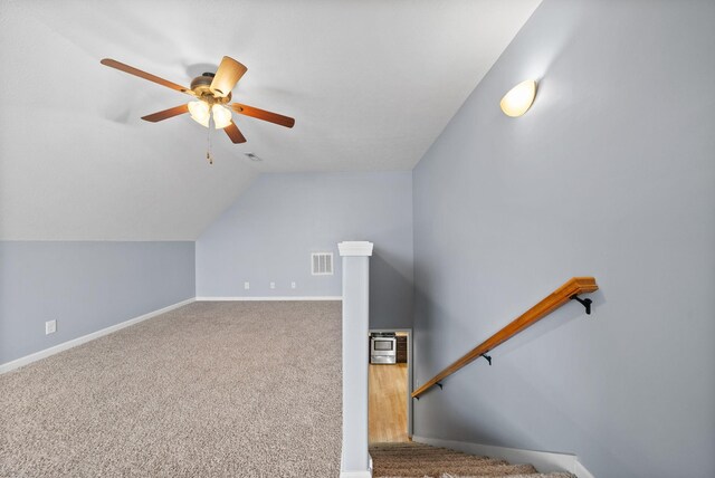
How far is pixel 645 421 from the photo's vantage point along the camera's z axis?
88 centimetres

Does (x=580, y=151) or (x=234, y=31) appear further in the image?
(x=234, y=31)

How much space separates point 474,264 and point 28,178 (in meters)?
3.39

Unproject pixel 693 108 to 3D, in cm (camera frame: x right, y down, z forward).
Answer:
(95, -37, 73)

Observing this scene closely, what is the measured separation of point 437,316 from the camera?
309 centimetres

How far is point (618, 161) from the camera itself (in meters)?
0.95

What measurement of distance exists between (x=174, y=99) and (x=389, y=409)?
5.29 m

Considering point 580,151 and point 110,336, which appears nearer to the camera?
point 580,151

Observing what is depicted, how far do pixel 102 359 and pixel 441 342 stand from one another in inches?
128

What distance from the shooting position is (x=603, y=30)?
100 cm

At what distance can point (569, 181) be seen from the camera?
1.17 m

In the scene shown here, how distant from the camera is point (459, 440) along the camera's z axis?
2.26m

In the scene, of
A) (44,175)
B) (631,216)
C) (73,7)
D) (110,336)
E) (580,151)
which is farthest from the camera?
(110,336)

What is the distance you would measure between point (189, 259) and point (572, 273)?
16.1 ft

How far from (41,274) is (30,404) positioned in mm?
1211

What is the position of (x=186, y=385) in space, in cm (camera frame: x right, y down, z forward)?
(-122, 105, 185)

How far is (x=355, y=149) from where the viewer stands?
340cm

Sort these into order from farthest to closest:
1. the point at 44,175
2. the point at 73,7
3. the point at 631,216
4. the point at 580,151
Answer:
the point at 44,175 → the point at 73,7 → the point at 580,151 → the point at 631,216

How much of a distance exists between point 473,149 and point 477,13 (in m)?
0.92

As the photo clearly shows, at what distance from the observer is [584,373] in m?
1.09

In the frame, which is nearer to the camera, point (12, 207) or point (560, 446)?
point (560, 446)

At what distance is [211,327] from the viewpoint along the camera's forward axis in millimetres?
3098

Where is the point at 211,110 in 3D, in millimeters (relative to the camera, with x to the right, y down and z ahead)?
(-1046, -926, 1861)
